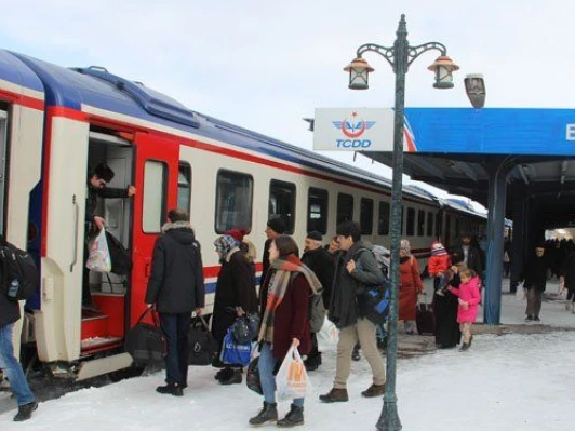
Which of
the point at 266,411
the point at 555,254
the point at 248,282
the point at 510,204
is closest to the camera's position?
the point at 266,411

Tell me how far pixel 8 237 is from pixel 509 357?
20.2 ft

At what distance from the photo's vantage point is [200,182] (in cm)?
834

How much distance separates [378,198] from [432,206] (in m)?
7.94

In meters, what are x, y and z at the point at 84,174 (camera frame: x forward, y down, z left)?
(6.34, -0.37, 1.82)

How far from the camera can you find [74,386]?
22.3 ft

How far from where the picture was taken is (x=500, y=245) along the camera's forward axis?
11.6 metres

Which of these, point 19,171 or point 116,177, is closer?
point 19,171

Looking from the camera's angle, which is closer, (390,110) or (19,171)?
(19,171)

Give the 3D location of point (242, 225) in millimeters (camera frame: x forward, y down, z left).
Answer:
(9550, 133, 610)

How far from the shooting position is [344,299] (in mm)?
6355

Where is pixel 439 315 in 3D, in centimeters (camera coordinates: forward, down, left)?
(943, 137, -207)

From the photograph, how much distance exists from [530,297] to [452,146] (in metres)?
3.48

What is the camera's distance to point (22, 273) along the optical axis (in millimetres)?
5402

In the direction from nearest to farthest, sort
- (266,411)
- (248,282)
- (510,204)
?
(266,411)
(248,282)
(510,204)

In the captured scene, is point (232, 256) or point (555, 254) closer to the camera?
point (232, 256)

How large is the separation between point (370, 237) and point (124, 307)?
8606mm

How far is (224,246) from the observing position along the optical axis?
22.4 ft

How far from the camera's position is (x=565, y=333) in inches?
427

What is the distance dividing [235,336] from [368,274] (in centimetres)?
147

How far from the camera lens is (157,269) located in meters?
6.32

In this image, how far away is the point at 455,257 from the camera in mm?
9351

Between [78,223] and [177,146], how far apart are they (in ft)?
6.13
